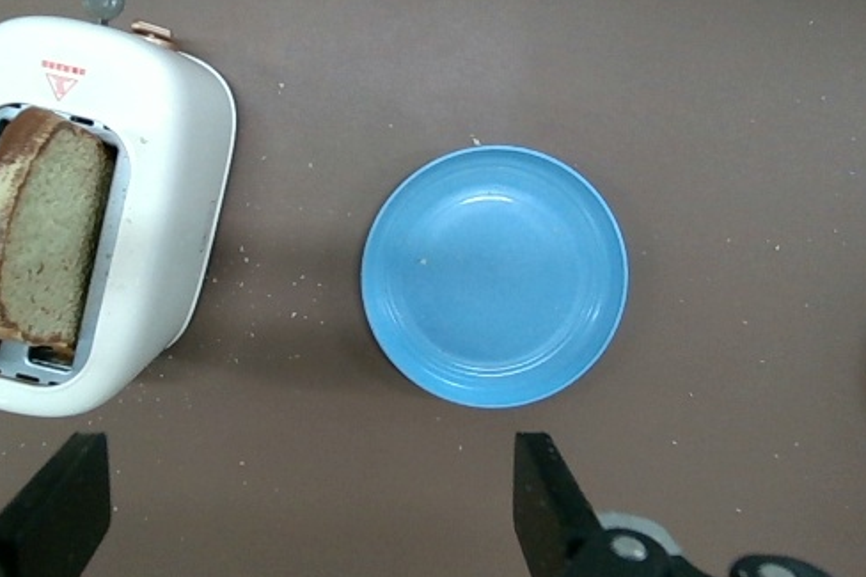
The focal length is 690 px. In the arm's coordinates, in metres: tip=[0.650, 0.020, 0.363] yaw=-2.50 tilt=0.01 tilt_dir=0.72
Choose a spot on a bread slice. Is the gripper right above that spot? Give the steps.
Bread slice: pixel (25, 260)
Going straight down, the gripper lands at: (351, 224)
Error right in the picture ≈ -0.141 m
Error up in the picture ≈ 0.020 m, after correcting for the viewing angle (in raw pixels, the point is below the landing spot)
Picture right, in the arm's axes = (cos(yaw), sin(yaw)) = (cos(-2.50), sin(-2.50)) = (-0.801, -0.598)
Picture up, in the arm's axes = (-sin(yaw), cos(yaw)) = (0.598, -0.801)
Move = error right × picture right + error up × picture up = -0.141 × (-0.801, -0.598) + 0.020 × (0.598, -0.801) = (0.125, 0.068) m
New position = tip + move = (0.650, 0.020) + (0.125, 0.068) = (0.775, 0.088) m
Length of the move = √(0.125² + 0.068²) = 0.142 m
Lined up (within 0.02 m)? 0.142 ≥ 0.02, so no
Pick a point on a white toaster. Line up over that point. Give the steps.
White toaster: pixel (160, 107)
Going straight down, the gripper lands at: (351, 224)
Error right in the picture ≈ -0.097 m
Error up in the picture ≈ 0.089 m
Picture right, in the arm's axes = (cos(yaw), sin(yaw)) = (cos(-2.50), sin(-2.50)) = (-0.801, -0.598)
Picture up, in the arm's axes = (-sin(yaw), cos(yaw)) = (0.598, -0.801)
Move = error right × picture right + error up × picture up = -0.097 × (-0.801, -0.598) + 0.089 × (0.598, -0.801) = (0.131, -0.013) m
New position = tip + move = (0.650, 0.020) + (0.131, -0.013) = (0.781, 0.007) m
Length of the move = √(0.131² + (-0.013)²) = 0.132 m
Lined up to begin with (within 0.02 m)? 0.132 ≥ 0.02, so no
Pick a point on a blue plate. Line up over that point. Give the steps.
Blue plate: pixel (495, 258)
Going straight down, the gripper lands at: (351, 224)
Error right in the picture ≈ 0.111 m
Error up in the picture ≈ -0.027 m
Picture right, in the arm's axes = (cos(yaw), sin(yaw)) = (cos(-2.50), sin(-2.50)) = (-0.801, -0.598)
Picture up, in the arm's axes = (-sin(yaw), cos(yaw)) = (0.598, -0.801)
Move = error right × picture right + error up × picture up = 0.111 × (-0.801, -0.598) + (-0.027) × (0.598, -0.801) = (-0.105, -0.045) m
New position = tip + move = (0.650, 0.020) + (-0.105, -0.045) = (0.545, -0.025) m
Length of the move = √((-0.105)² + (-0.045)²) = 0.114 m
Lined up to begin with (within 0.02 m)? 0.114 ≥ 0.02, so no
